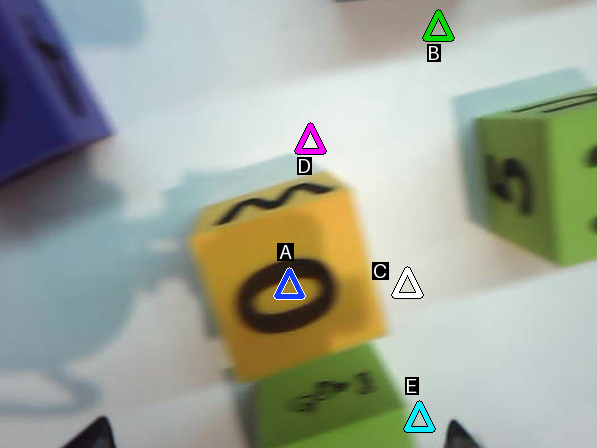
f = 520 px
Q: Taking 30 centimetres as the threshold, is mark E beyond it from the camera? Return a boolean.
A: false
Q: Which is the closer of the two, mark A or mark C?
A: Mark A is nearer the lens.
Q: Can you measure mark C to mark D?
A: The distance is about 7.3 centimetres.
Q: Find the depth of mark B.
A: Close to 19.4 centimetres.
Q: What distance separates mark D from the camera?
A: Roughly 19.8 centimetres.
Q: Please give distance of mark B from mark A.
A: 11.4 centimetres
